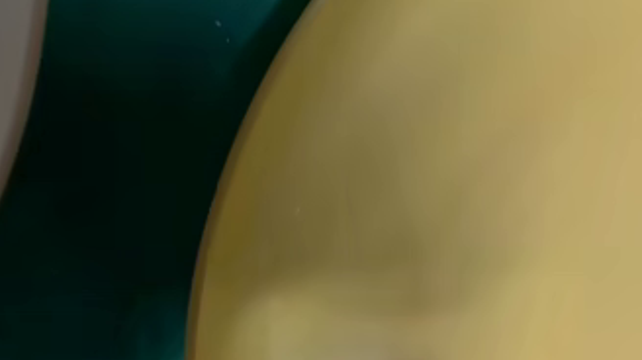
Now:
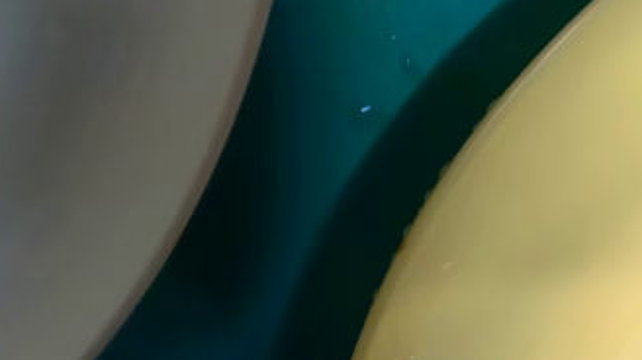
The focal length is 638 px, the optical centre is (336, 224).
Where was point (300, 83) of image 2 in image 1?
[128, 66]
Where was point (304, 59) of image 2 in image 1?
[129, 45]
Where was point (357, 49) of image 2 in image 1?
[176, 34]
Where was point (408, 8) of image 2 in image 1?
out of view
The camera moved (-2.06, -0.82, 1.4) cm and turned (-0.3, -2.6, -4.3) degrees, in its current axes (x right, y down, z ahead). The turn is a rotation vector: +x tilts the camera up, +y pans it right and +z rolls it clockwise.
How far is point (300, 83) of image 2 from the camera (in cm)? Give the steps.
Match in image 1: (128, 66)
Lens distortion: small
Without the rotation = (128, 66) rotated by (0.3, 2.6, 4.3) degrees = (172, 51)
Disparity in x = 172 - 300 = -128 px
Pixels from centre = 172 - 336 = -164 px
Depth = (focal length * move right - pixels from centre * move ahead) / disparity = (638 * (-2.06) - (-164) * 1.4) / (-128) = (-1314.28 - (-229.6)) / (-128) = -1084.68 / (-128) = 8.5 cm
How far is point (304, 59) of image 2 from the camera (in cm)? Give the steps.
Match in image 1: (129, 45)
Lens distortion: small
Without the rotation = (129, 45) rotated by (0.3, 2.6, 4.3) degrees = (174, 30)
Disparity in x = 174 - 304 = -130 px
Pixels from centre = 174 - 336 = -162 px
Depth = (focal length * move right - pixels from centre * move ahead) / disparity = (638 * (-2.06) - (-162) * 1.4) / (-130) = (-1314.28 - (-226.8)) / (-130) = -1087.48 / (-130) = 8.4 cm
